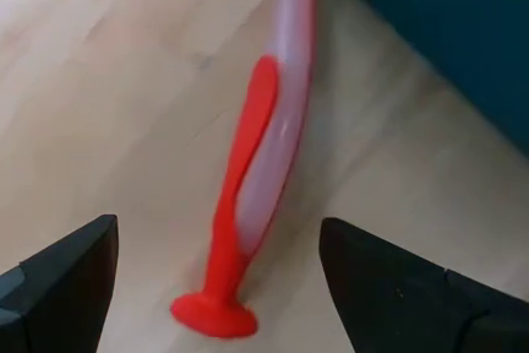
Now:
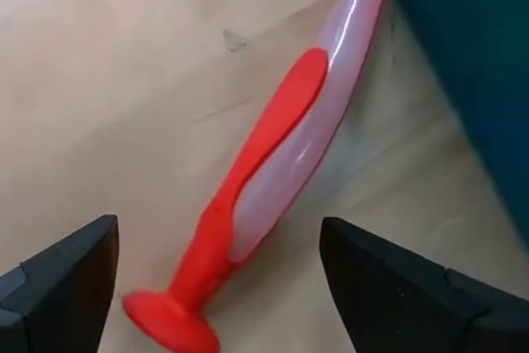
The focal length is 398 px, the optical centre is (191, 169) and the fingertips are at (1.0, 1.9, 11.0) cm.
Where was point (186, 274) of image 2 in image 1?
[213, 274]
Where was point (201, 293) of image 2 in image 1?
[228, 286]
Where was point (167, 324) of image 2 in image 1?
[207, 317]
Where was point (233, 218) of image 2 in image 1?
[236, 220]
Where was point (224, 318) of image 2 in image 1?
[258, 297]
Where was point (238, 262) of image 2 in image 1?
[250, 254]
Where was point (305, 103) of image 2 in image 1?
[268, 106]
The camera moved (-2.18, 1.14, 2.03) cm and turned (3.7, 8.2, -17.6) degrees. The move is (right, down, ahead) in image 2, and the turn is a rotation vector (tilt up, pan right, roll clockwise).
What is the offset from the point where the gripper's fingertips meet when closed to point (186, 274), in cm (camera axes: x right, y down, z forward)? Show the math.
Match in image 1: (213, 274)
Lens distortion: small
Corrected for the turn = (213, 274) rotated by (-3.7, -8.2, 17.6) degrees = (119, 296)
Shift in x = 119 - 186 = -67 px
Pixels from centre = 119 - 191 = -72 px
Depth = (focal length * move right - pixels from centre * move ahead) / shift = (398 * (-2.18) - (-72) * 2.03) / (-67) = (-867.64 - (-146.16)) / (-67) = -721.48 / (-67) = 10.8 cm
Right of the camera = (x - centre x) * depth / focal length = (186 - 191) * 10.8 / 398 = -0.1 cm
Down from the camera = (y - centre y) * depth / focal length = (274 - 169) * 10.8 / 398 = 2.8 cm
From the fingertips = (right, down, depth) - fingertips = (-0.1, 2.8, 10.8) - (1.0, 1.9, 11.0) = (-1.1, 0.9, -0.2) cm
Would closing now pinch that exact spot? yes
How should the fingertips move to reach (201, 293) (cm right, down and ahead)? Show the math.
Match in image 1: (228, 286)
Lens distortion: small
Corrected for the turn = (228, 286) rotated by (-3.7, -8.2, 17.6) degrees = (130, 312)
Shift in x = 130 - 201 = -71 px
Pixels from centre = 130 - 191 = -61 px
Depth = (focal length * move right - pixels from centre * move ahead) / shift = (398 * (-2.18) - (-61) * 2.03) / (-71) = (-867.64 - (-123.83)) / (-71) = -743.81 / (-71) = 10.5 cm
Right of the camera = (x - centre x) * depth / focal length = (201 - 191) * 10.5 / 398 = 0.3 cm
Down from the camera = (y - centre y) * depth / focal length = (293 - 169) * 10.5 / 398 = 3.3 cm
From the fingertips = (right, down, depth) - fingertips = (0.3, 3.3, 10.5) - (1.0, 1.9, 11.0) = (-0.7, 1.4, -0.5) cm
Would closing now pinch that exact spot? maybe
